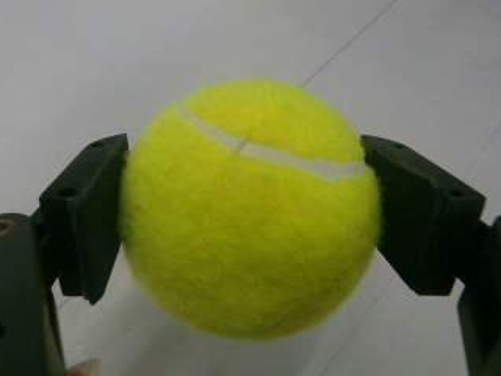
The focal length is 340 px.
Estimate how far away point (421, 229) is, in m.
0.08
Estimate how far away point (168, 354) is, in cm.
12.8
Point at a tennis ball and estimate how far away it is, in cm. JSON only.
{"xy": [249, 220], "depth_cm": 5.6}
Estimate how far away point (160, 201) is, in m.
0.06
